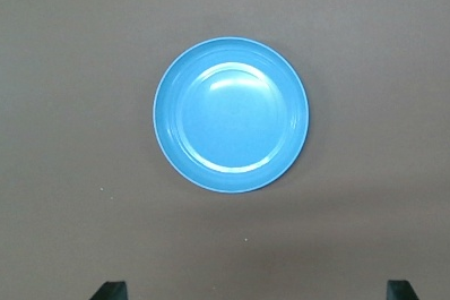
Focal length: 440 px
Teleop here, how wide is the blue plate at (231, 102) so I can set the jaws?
My estimate is 19.7 cm.
